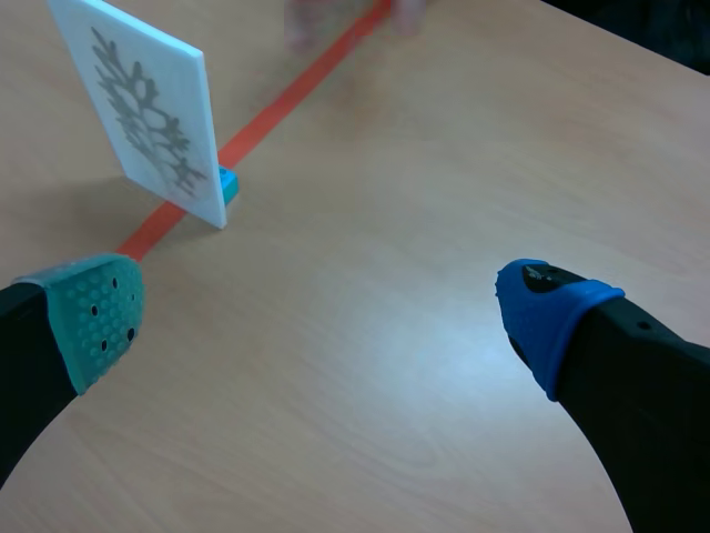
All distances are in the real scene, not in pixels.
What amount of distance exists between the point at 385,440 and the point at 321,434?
42 millimetres

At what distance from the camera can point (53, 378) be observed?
8.5 centimetres

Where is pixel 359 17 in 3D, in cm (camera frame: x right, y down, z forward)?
(-0.2, -27.0, 46.9)

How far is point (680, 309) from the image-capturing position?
35.3 centimetres

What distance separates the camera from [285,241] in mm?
333

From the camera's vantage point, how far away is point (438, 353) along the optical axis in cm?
31.0

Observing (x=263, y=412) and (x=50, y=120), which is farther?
(x=50, y=120)

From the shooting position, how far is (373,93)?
418 mm

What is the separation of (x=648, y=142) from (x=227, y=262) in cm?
42.8

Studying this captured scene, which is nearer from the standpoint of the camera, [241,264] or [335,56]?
[241,264]

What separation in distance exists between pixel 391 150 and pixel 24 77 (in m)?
0.33

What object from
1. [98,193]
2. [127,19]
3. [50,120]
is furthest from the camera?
[50,120]

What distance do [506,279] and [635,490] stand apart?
5.1 centimetres

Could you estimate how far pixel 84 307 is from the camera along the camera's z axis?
91 millimetres

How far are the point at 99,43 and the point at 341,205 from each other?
19.0 cm

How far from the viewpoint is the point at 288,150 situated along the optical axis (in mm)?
374

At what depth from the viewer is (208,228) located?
0.33 m

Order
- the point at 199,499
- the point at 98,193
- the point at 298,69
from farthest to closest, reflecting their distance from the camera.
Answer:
the point at 298,69
the point at 98,193
the point at 199,499

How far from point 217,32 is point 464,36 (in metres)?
0.26

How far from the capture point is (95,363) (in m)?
0.10

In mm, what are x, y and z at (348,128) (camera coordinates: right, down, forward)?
(-12, -124, 394)

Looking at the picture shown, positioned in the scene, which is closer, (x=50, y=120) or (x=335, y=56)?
(x=50, y=120)

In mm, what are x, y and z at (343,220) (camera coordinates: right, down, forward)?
(-15, -35, 349)
